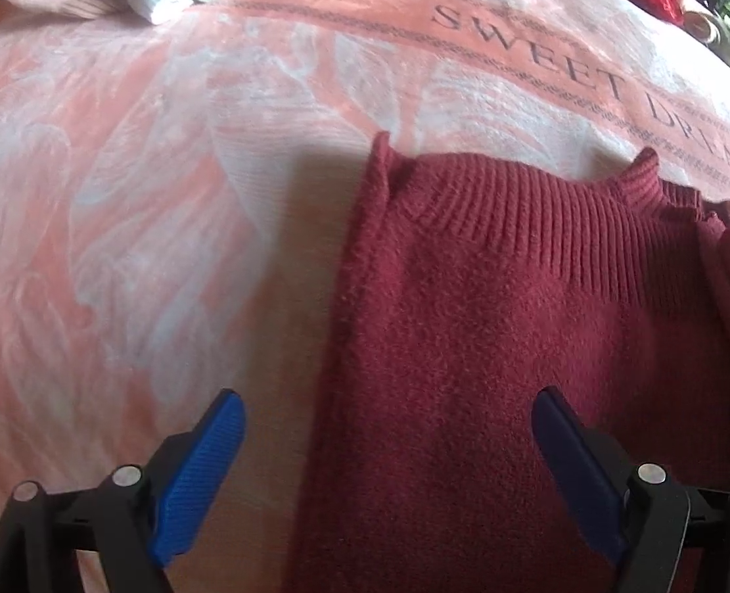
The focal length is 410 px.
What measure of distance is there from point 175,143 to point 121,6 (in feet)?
0.746

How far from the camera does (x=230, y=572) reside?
0.429 ft

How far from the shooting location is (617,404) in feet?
0.478

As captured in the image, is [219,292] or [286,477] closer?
[286,477]

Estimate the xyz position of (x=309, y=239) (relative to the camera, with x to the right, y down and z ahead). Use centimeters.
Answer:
(-2.6, -2.6, 18.7)

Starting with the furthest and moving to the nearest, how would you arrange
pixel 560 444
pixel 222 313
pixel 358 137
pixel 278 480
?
pixel 358 137, pixel 222 313, pixel 278 480, pixel 560 444

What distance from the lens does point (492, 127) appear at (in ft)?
0.747

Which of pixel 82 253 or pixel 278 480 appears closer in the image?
pixel 278 480

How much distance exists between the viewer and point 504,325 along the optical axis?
0.499ft

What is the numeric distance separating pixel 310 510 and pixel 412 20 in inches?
13.04

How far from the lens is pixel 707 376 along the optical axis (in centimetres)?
15.1

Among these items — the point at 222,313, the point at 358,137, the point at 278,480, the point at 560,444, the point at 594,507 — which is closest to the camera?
the point at 594,507

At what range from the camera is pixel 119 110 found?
0.695 ft

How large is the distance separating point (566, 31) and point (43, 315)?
477 mm

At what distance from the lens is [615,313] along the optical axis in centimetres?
16.4

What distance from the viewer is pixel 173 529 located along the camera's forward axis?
0.210ft

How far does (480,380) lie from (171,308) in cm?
13.4

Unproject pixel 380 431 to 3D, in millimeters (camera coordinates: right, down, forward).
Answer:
(5, 46, 133)

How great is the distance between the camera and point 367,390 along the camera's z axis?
5.43 inches

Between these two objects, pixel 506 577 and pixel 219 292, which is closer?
pixel 506 577

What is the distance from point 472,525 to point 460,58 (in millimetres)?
287

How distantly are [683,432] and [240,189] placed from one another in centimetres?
24.9

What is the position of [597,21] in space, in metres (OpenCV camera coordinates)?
(0.273, -0.326, 0.338)
